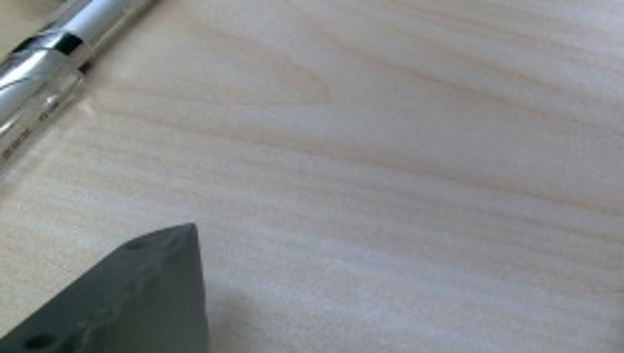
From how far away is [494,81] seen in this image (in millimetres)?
126

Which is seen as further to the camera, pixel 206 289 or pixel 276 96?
pixel 276 96

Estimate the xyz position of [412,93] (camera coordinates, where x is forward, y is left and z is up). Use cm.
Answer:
(12.7, -2.4, 1.9)

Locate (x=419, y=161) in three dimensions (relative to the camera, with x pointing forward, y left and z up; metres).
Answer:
(0.117, -0.023, 0.003)

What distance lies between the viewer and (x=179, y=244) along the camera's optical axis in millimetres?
79

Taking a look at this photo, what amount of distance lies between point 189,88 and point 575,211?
0.300 ft

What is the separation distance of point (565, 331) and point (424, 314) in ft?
0.086

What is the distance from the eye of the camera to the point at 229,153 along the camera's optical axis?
0.407 ft

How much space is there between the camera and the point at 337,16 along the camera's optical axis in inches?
5.63

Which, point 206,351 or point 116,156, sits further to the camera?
point 116,156

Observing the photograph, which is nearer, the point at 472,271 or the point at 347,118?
the point at 472,271

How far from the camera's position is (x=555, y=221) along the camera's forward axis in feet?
0.344

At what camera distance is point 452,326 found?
3.80 inches

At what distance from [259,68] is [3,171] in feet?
0.195

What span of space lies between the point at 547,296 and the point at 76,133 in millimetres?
108

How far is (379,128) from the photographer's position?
0.123m

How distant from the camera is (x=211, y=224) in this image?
11.5 cm

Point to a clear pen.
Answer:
(28, 71)
